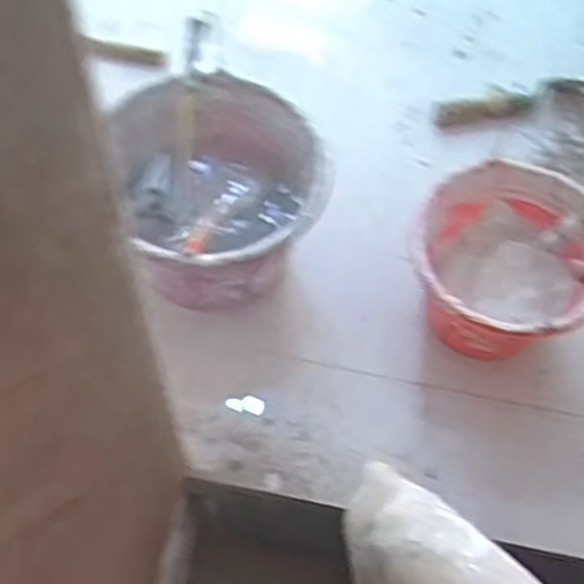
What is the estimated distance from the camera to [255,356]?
1004 millimetres

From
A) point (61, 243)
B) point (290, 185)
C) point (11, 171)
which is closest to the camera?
point (11, 171)

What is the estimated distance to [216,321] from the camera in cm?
101.5

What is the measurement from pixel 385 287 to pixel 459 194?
0.156 meters

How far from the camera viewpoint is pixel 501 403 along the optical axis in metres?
0.980

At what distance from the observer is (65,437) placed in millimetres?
460

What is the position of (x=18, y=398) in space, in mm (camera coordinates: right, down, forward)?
(-129, 51, 367)

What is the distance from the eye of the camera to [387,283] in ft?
3.476

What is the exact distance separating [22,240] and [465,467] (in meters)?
0.731

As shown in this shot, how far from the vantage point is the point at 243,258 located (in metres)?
0.854

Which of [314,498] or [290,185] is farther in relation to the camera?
[290,185]

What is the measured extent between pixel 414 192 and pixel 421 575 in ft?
2.108

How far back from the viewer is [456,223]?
1026 millimetres

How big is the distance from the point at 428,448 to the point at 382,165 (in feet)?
1.447

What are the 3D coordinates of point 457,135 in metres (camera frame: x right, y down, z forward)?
(0.261, -0.244, 1.237)

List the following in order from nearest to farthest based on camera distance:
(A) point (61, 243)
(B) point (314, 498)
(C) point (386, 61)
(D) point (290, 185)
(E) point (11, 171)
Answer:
(E) point (11, 171)
(A) point (61, 243)
(B) point (314, 498)
(D) point (290, 185)
(C) point (386, 61)

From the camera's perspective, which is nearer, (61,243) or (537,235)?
(61,243)

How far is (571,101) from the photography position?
127.3cm

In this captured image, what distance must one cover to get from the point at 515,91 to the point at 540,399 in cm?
55.6

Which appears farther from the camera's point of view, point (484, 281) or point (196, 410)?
point (484, 281)

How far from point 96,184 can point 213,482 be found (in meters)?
0.563

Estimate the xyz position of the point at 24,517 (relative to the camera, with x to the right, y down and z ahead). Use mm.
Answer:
(-141, 119, 408)

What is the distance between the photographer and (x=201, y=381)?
97.6cm
